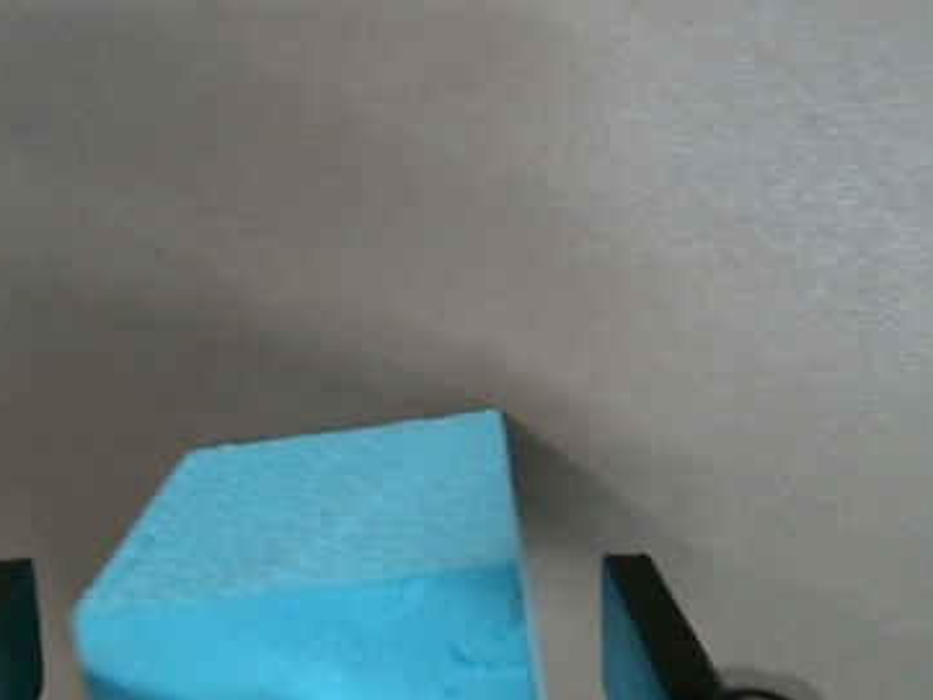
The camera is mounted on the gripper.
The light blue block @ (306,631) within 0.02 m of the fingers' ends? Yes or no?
No.
